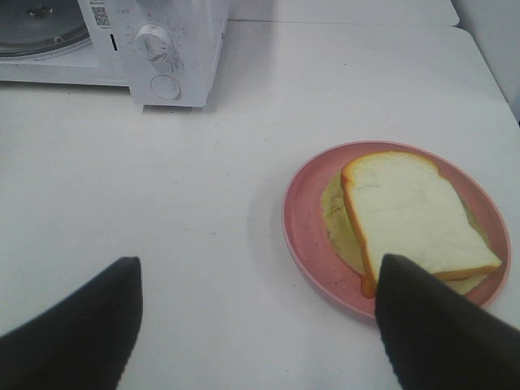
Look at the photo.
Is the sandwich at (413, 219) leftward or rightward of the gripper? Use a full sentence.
With the gripper as reference, the sandwich at (413, 219) sits to the right.
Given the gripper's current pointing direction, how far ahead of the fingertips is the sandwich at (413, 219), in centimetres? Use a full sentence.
Moving straight along its axis, the tool tip reaches the level of the sandwich at (413, 219) after 22.4 cm.
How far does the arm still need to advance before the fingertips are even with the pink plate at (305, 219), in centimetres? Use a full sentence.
Looking down the gripper's axis, the fingertips are behind the pink plate at (305, 219) by 27.3 cm.
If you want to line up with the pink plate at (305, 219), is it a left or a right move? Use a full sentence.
Aligning the TCP with the pink plate at (305, 219) requires a shift to the right.
